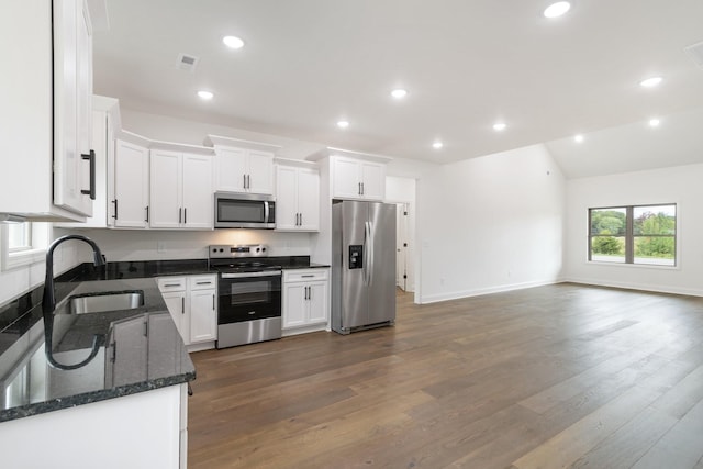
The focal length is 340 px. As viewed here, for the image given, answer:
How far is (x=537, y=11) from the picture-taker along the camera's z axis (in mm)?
2141

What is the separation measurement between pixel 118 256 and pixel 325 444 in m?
3.08

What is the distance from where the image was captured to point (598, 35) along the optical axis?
238 centimetres

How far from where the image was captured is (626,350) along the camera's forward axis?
12.7ft

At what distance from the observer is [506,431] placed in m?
2.29

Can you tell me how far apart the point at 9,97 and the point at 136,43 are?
2014 millimetres

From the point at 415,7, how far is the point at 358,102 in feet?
5.05

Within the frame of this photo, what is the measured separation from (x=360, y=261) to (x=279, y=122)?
6.79 ft

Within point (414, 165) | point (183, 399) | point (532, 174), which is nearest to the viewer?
point (183, 399)

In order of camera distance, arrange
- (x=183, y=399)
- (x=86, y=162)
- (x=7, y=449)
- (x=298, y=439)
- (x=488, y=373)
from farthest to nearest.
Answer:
1. (x=488, y=373)
2. (x=298, y=439)
3. (x=86, y=162)
4. (x=183, y=399)
5. (x=7, y=449)

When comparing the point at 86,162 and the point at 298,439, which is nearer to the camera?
the point at 86,162

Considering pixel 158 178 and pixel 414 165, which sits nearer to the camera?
pixel 158 178

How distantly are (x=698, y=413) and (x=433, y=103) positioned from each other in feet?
11.0

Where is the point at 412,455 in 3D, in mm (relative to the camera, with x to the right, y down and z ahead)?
(363, 1315, 2051)

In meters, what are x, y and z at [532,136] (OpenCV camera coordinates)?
(2.53, -1.37, 4.82)

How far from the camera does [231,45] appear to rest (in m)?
2.55

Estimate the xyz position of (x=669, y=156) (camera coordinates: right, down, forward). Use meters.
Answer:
(6.85, -1.68, 7.42)

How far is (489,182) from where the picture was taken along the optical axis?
7551mm

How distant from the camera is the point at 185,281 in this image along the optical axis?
12.0 ft

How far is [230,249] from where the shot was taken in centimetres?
432

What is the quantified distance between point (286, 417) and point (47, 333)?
5.27ft

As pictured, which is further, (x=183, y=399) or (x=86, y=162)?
(x=86, y=162)

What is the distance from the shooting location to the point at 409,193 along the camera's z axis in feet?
24.3
